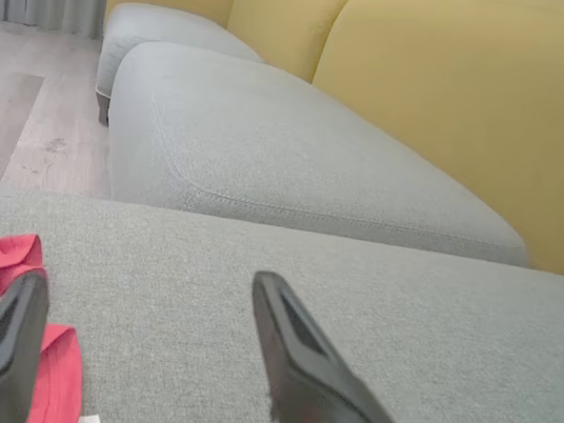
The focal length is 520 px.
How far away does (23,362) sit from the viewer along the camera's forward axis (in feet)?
0.244

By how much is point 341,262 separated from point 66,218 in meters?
0.233

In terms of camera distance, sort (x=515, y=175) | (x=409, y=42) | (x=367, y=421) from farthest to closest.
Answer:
(x=409, y=42), (x=515, y=175), (x=367, y=421)

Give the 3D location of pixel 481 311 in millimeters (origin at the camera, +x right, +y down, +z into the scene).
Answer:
(151, 80, 442)

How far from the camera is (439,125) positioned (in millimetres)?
1171

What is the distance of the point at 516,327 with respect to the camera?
1.432ft

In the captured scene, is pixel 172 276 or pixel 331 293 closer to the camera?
pixel 172 276

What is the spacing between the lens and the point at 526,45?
3.357 ft

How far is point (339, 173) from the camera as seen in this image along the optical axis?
0.783 m

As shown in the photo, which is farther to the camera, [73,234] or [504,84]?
[504,84]

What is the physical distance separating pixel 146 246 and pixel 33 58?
2.523 m

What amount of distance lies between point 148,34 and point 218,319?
167.1 centimetres

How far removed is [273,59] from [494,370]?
6.071ft

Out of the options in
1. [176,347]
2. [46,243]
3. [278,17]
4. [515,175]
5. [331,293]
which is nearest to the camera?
[176,347]

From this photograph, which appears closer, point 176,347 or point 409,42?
point 176,347

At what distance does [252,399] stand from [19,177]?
3.932 ft

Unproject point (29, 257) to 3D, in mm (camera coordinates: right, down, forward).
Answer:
(-148, 26, 281)

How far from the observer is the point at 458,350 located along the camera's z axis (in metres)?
0.371

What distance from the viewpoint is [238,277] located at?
372mm

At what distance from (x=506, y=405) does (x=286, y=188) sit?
1.357 feet

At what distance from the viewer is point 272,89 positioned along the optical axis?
1.206 m

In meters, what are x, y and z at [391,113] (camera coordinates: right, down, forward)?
(0.249, -0.230, 1.331)

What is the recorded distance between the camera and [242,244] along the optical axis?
0.434 metres
